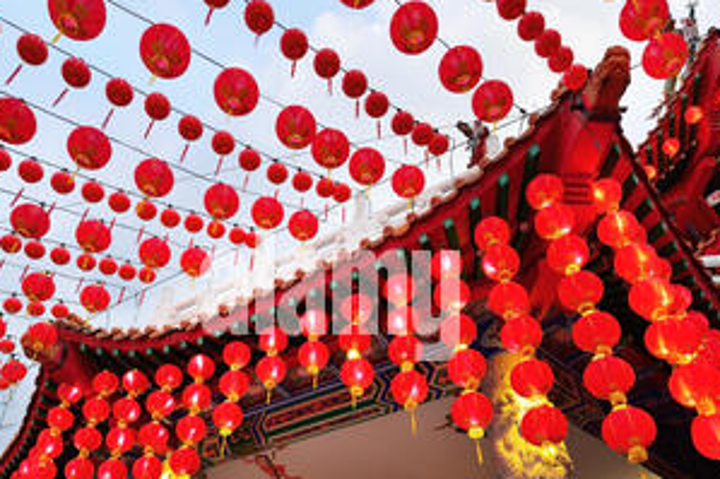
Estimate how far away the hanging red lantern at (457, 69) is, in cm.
388.3
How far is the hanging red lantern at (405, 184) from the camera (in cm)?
475.4
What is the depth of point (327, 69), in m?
4.62
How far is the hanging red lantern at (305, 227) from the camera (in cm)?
500.0
